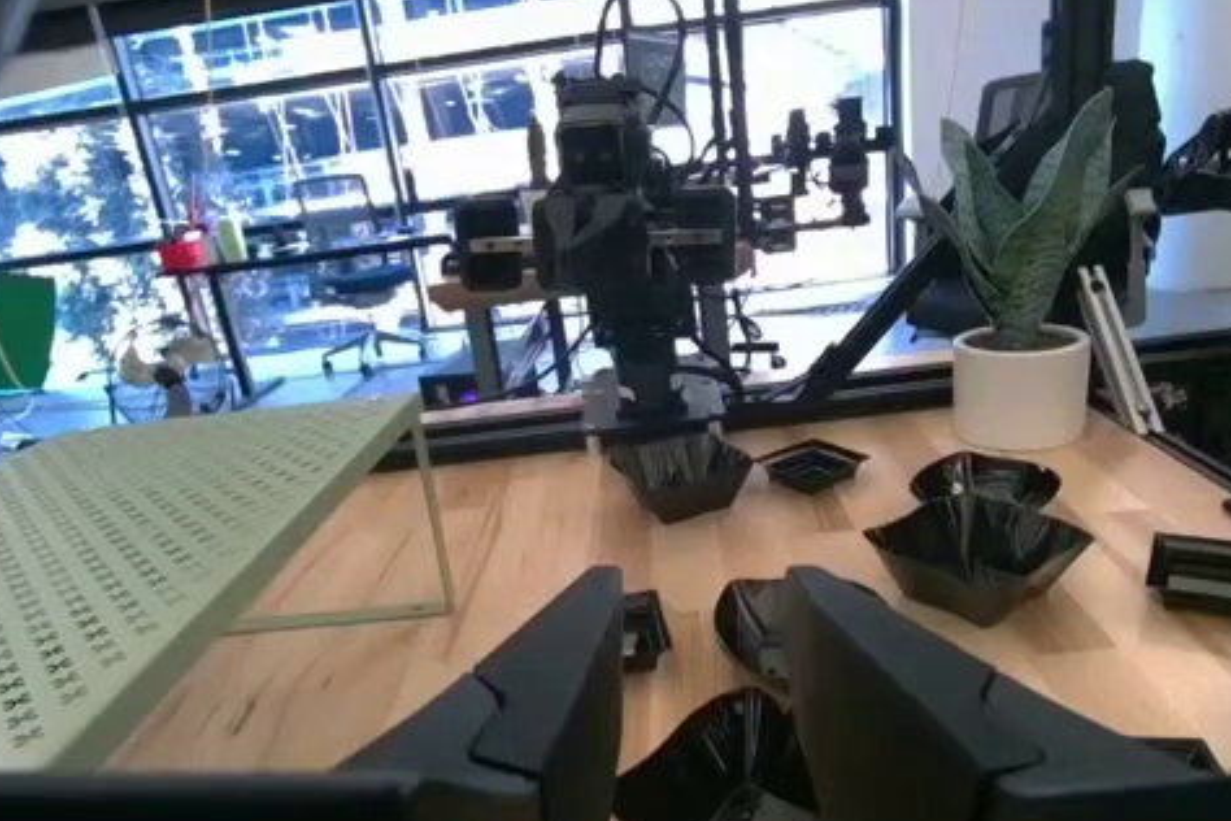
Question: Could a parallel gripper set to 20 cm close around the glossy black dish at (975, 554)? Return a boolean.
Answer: true

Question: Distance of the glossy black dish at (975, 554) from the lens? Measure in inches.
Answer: 17.4 in

